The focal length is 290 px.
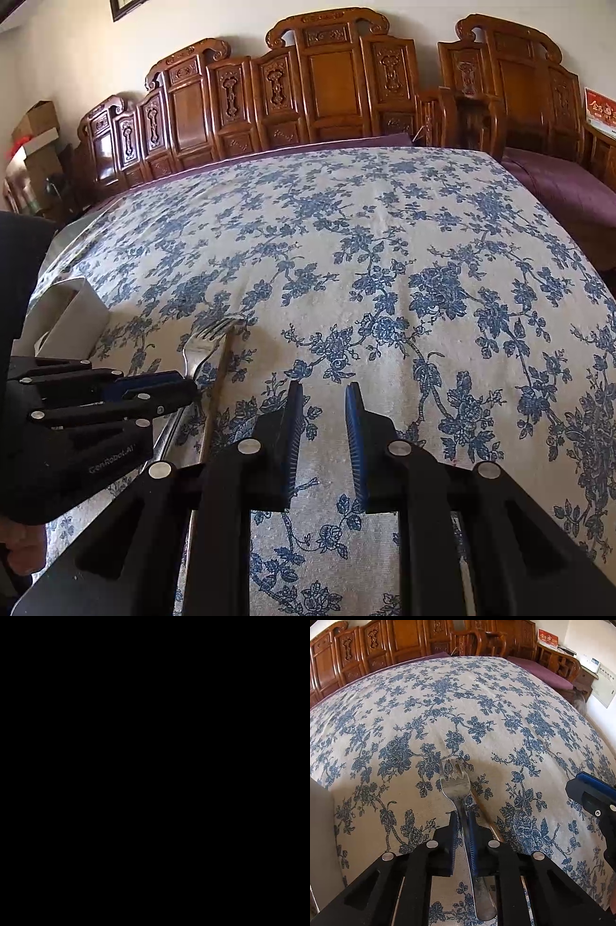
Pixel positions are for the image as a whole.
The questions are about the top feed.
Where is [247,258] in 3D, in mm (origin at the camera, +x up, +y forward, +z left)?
(51, 298, 63)

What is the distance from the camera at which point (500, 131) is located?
0.480m

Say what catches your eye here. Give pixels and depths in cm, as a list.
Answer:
- carved wooden bench (326, 85): 95.5 cm

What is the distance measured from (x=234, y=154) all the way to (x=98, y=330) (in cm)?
120.5

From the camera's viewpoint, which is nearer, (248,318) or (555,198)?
(248,318)

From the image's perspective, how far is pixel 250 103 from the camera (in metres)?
1.054

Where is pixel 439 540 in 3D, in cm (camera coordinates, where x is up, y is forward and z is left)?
(-4.8, 4.1, -2.7)

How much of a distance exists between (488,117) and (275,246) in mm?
661

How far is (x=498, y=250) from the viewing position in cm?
24.1

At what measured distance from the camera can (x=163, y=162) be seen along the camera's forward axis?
1.287 metres

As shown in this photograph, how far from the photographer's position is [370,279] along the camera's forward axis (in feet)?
0.791

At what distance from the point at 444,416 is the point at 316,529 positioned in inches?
3.72

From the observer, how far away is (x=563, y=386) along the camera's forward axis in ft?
0.434

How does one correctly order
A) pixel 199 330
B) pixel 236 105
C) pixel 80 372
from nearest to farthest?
pixel 80 372 → pixel 199 330 → pixel 236 105

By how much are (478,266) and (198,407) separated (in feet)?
0.835

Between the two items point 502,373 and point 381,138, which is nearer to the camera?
point 502,373

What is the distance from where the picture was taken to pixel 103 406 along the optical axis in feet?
0.337

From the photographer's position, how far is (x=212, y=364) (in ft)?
0.675
